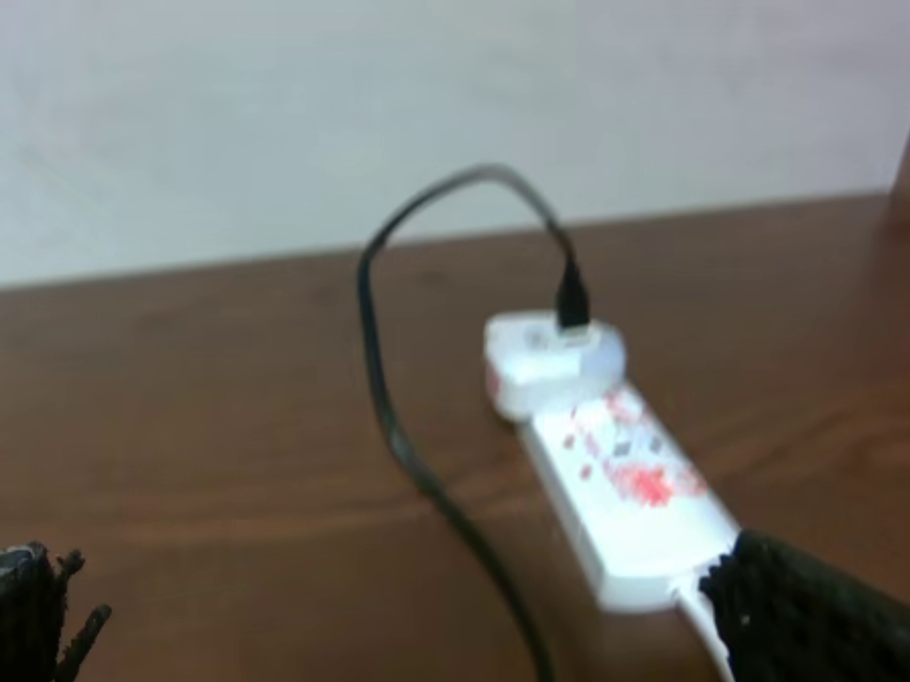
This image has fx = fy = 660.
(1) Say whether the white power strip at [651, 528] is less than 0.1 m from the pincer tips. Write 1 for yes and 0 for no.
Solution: 0
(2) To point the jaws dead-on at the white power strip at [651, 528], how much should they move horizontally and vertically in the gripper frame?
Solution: 0.115 m to the right and 0.108 m down
